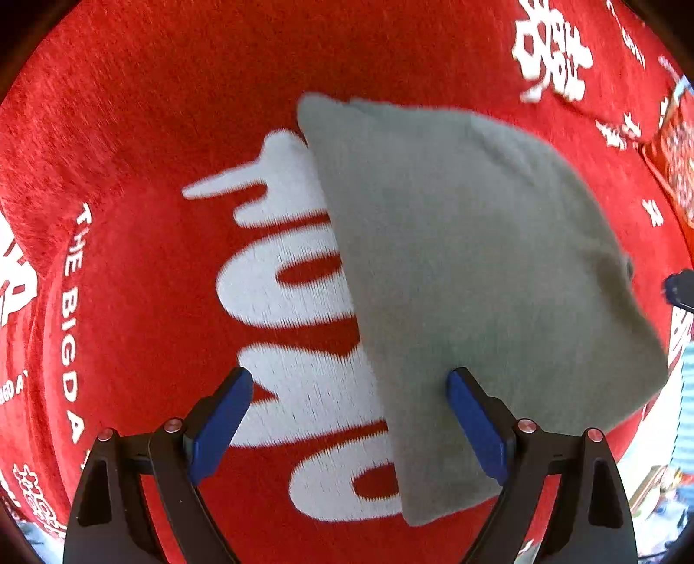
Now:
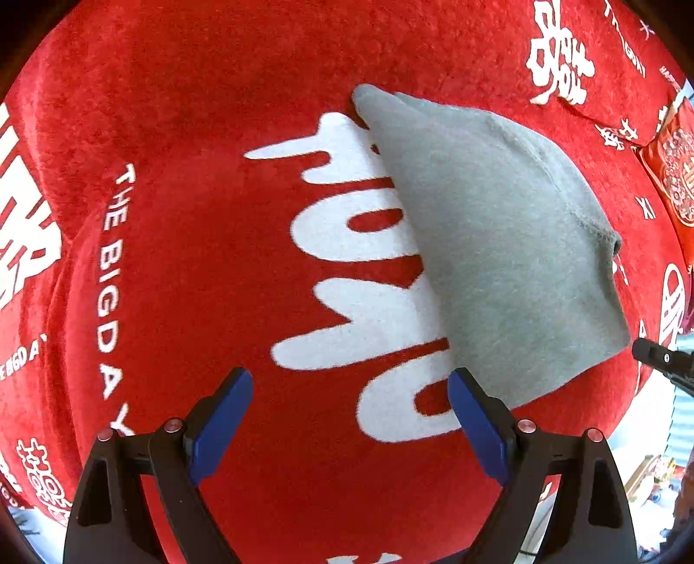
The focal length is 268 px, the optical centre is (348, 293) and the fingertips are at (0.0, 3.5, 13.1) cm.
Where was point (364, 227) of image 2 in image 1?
[295, 279]
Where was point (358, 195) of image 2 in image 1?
[291, 239]
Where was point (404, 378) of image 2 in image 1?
[339, 461]
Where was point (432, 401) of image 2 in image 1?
[373, 485]
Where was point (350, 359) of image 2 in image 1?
[278, 438]
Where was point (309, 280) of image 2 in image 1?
[235, 344]
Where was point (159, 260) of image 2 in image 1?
[108, 310]
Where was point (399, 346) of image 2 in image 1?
[333, 427]
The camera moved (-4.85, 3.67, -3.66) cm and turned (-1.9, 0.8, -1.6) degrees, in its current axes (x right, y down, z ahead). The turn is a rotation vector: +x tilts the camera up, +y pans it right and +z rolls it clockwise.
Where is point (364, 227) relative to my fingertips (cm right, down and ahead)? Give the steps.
Same point in image 1: (295, 279)
Lens distortion: small
Without the rotation = (295, 279) rotated by (1.9, -0.8, 1.6) degrees = (292, 268)
Disparity in x = 292 - 364 = -72 px
Pixels from centre = 292 - 348 = -56 px
Depth = (focal length * move right - pixels from centre * move ahead) / disparity = (268 * (-4.85) - (-56) * (-3.66)) / (-72) = (-1299.8 - 204.96) / (-72) = -1504.76 / (-72) = 20.9 cm
Right of the camera = (x - centre x) * depth / focal length = (364 - 348) * 20.9 / 268 = 1.2 cm
Down from the camera = (y - centre y) * depth / focal length = (227 - 293) * 20.9 / 268 = -5.1 cm
From the fingertips = (right, down, depth) - fingertips = (1.2, -5.1, 20.9) - (0.0, 3.5, 13.1) = (1.2, -8.6, 7.8) cm
If I closed now, would that point be between the fingertips? no
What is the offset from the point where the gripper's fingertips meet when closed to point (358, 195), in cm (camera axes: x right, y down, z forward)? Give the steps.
Same point in image 1: (291, 239)
Lens distortion: small
Without the rotation = (291, 239) rotated by (1.9, -0.8, 1.6) degrees = (288, 228)
Disparity in x = 288 - 358 = -70 px
Pixels from centre = 288 - 348 = -60 px
Depth = (focal length * move right - pixels from centre * move ahead) / disparity = (268 * (-4.85) - (-60) * (-3.66)) / (-70) = (-1299.8 - 219.6) / (-70) = -1519.4 / (-70) = 21.7 cm
Right of the camera ≈ 0.8 cm
Down from the camera ≈ -8.3 cm
From the fingertips = (right, down, depth) - fingertips = (0.8, -8.3, 21.7) - (0.0, 3.5, 13.1) = (0.8, -11.8, 8.6) cm
If I closed now, would that point be between the fingertips? no
